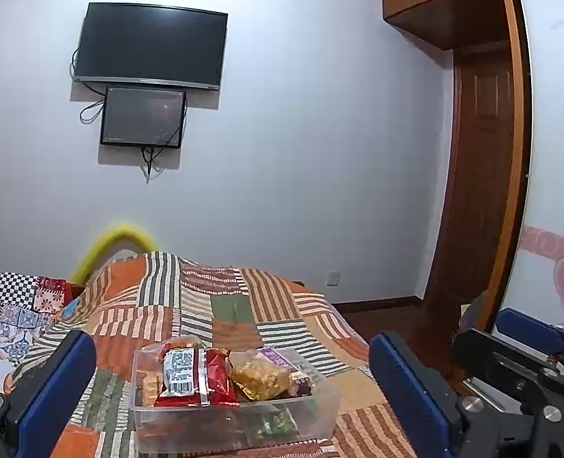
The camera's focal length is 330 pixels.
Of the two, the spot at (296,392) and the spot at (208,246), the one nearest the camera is the spot at (296,392).
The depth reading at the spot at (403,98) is 204cm.
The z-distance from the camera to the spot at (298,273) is 201cm.
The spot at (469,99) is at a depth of 198cm.
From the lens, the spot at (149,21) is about 129cm away.
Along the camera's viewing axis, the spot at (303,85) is 175cm out.
